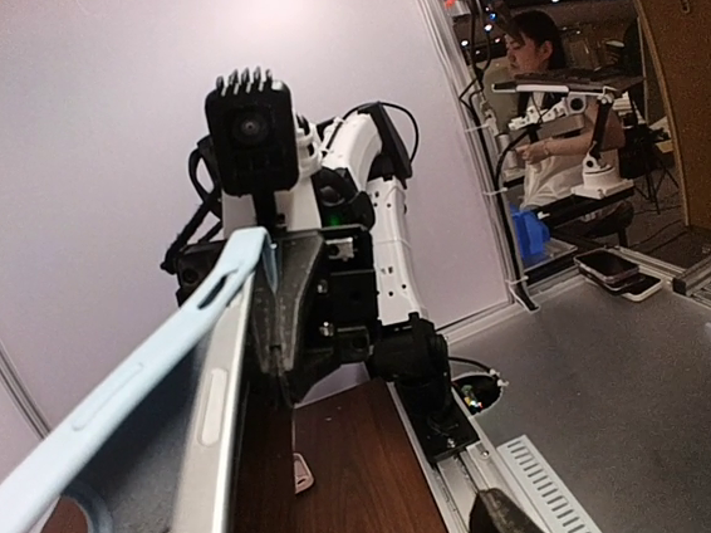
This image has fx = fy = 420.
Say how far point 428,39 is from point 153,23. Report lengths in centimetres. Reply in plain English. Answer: Estimated: 46.4 cm.
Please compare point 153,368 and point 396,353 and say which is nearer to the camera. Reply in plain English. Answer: Point 153,368 is nearer the lens.
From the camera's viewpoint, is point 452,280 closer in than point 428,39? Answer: No
